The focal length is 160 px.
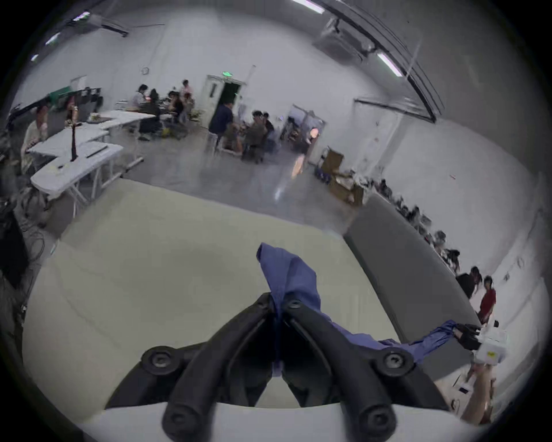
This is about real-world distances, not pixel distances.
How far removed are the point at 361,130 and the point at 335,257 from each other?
7.846 metres

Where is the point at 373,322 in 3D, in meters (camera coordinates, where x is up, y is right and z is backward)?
(-0.611, 0.590, -0.756)

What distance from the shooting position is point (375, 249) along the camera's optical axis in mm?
1086

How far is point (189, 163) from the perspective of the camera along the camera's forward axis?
2.526 m

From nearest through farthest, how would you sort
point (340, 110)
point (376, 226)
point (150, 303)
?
point (150, 303) → point (376, 226) → point (340, 110)

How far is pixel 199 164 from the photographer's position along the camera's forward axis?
262.5cm

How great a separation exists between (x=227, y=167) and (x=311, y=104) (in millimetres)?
4942

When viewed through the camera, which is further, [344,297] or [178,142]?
[178,142]

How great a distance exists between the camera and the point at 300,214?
105.36 inches

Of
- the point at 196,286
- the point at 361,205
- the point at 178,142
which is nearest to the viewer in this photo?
the point at 196,286

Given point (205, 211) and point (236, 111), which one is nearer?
point (205, 211)

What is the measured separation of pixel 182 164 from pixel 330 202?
132.25 inches

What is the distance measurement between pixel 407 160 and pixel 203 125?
854.6cm

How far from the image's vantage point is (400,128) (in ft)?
17.048

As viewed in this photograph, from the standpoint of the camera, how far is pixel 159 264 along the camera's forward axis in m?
0.562

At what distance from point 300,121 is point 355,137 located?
2.857 m

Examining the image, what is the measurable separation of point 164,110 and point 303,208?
3997 mm

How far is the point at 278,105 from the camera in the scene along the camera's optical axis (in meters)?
5.305

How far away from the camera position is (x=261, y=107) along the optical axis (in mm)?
5245

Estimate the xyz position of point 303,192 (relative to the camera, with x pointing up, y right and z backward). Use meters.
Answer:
(0.667, 0.630, -3.677)

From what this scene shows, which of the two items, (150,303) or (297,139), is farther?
(297,139)

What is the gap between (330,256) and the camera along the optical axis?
112.9 centimetres

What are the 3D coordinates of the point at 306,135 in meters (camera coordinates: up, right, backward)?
(3.633, 1.304, -6.288)
